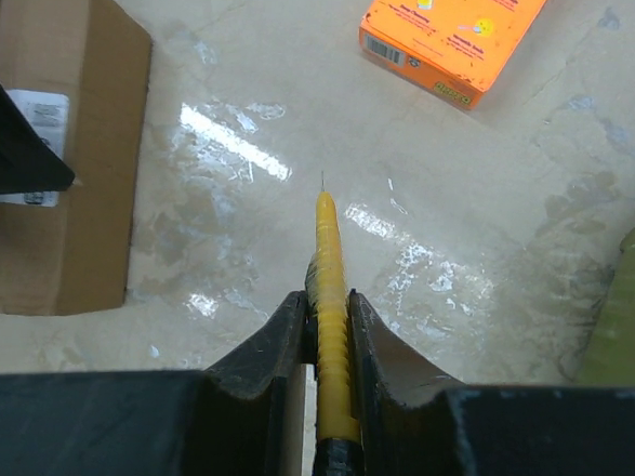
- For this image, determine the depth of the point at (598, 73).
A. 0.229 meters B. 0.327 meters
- B
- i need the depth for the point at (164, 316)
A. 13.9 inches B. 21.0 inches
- A
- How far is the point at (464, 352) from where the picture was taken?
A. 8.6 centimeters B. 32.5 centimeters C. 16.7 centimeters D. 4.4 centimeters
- B
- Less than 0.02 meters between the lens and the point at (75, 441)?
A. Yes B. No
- B
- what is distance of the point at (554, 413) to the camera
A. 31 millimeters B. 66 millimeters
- A
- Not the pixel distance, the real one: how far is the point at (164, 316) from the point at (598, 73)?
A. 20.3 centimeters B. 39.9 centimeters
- B
